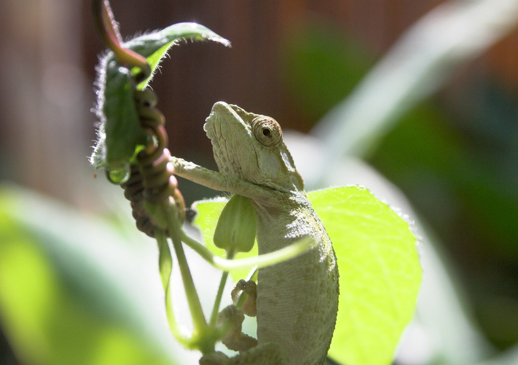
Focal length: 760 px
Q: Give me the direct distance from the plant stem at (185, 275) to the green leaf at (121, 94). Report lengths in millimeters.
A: 37
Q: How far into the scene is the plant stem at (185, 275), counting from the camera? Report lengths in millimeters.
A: 148
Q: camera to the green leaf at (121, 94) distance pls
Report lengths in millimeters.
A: 139
